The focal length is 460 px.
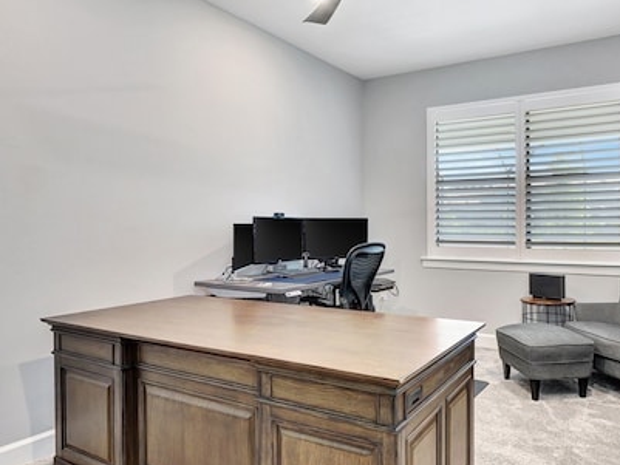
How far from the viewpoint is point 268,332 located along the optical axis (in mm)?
1972

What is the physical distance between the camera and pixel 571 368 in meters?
3.07

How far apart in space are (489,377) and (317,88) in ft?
10.6

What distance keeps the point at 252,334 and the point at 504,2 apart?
3106 mm

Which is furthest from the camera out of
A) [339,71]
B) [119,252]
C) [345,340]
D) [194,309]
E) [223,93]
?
[339,71]

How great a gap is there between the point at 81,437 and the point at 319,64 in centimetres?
387

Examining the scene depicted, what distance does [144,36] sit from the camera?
3268 mm

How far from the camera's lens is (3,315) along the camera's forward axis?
2651 millimetres

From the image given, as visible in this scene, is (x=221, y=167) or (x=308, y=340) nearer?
(x=308, y=340)

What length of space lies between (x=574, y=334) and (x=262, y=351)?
266 centimetres

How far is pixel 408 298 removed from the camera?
5.10 metres

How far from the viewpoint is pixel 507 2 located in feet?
11.0

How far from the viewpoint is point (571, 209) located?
410cm

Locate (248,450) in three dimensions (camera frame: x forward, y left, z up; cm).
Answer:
(175, 22, -80)

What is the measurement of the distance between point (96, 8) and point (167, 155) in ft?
3.16

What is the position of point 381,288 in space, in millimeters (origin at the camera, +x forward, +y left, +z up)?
(4386, -697, -534)

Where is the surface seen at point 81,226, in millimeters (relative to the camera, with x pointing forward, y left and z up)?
(2947, 1331, 37)

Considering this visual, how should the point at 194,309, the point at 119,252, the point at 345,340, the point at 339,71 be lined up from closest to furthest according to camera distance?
the point at 345,340
the point at 194,309
the point at 119,252
the point at 339,71

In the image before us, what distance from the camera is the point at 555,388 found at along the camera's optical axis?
3339 mm

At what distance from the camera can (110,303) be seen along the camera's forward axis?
3.09 metres

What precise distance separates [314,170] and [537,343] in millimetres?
2698

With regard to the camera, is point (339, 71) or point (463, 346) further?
point (339, 71)

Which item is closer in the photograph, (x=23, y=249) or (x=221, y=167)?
(x=23, y=249)
